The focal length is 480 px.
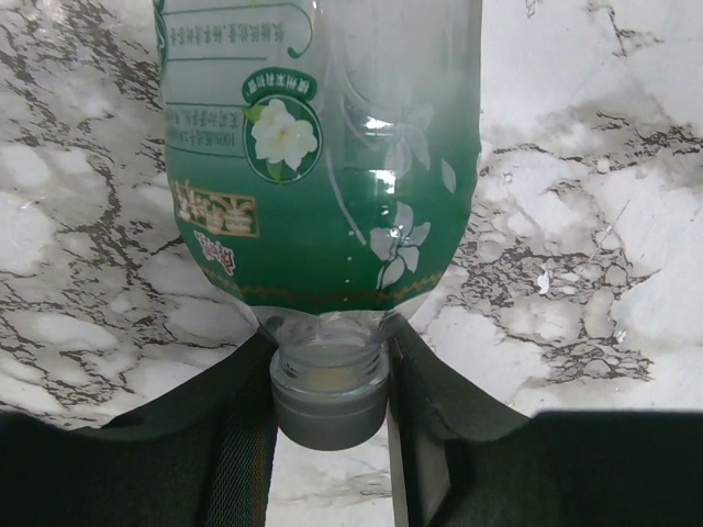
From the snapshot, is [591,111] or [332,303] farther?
[591,111]

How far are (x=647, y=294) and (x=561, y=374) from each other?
0.05m

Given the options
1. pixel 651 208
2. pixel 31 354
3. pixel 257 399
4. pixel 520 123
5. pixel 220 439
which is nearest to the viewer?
pixel 220 439

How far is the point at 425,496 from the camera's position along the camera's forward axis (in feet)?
0.25

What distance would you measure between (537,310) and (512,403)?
4.3cm

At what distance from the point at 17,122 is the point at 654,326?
242mm

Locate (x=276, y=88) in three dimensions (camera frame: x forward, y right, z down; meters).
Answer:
(0.075, -0.012, -0.027)

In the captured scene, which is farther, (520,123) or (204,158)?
(520,123)

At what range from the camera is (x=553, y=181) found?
0.16 m

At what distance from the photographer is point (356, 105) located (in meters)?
0.07

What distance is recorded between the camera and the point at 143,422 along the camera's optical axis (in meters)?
0.07

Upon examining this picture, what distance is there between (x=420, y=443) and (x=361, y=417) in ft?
0.10

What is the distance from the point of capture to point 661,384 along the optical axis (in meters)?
0.22

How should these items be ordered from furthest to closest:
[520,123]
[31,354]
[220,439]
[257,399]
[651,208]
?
[651,208]
[520,123]
[31,354]
[257,399]
[220,439]

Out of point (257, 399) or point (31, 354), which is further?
point (31, 354)

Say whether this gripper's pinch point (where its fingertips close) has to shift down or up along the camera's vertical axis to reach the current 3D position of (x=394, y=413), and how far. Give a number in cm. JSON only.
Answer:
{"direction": "down", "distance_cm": 1.9}

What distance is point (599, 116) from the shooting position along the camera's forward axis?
161mm

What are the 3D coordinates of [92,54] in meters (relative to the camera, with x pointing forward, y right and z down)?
(0.113, -0.061, -0.049)

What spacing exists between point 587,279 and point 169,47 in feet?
0.55

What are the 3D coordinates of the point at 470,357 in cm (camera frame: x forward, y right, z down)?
(18.1, 4.6, 3.6)

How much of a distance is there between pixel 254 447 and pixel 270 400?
0.059 feet

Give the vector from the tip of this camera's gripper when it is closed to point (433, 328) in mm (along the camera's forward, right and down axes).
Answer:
(22, 35, 3)

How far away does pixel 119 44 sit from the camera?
0.372ft

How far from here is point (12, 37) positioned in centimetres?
10.7

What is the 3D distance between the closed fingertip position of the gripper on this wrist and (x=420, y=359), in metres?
0.05

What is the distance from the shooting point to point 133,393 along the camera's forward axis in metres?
0.14

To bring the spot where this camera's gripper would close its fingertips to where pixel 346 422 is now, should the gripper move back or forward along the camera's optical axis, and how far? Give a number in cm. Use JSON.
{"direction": "back", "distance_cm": 3.9}
